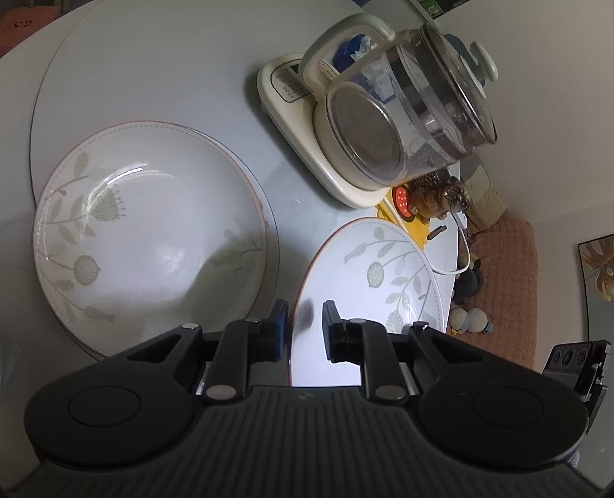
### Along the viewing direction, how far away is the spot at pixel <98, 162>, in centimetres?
16.3 cm

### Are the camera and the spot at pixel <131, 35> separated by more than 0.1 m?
Yes

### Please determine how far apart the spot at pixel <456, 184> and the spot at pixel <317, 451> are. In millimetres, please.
468 mm

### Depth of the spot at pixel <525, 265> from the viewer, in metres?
1.393 m

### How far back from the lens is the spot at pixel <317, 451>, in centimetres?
4.2 cm

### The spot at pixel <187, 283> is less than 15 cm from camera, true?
No

